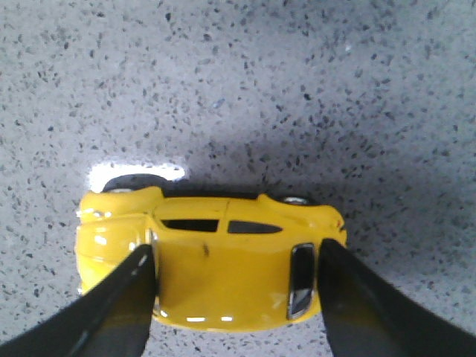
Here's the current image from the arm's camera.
I'm the arm. In my wrist camera, how far is the yellow beetle above or below where I'm pointing? Measure in centimeters. Up 0.6 centimeters.
How much lateral travel brings the tool tip in line with the yellow beetle? Measure in centimeters. Left 0.2 centimeters.
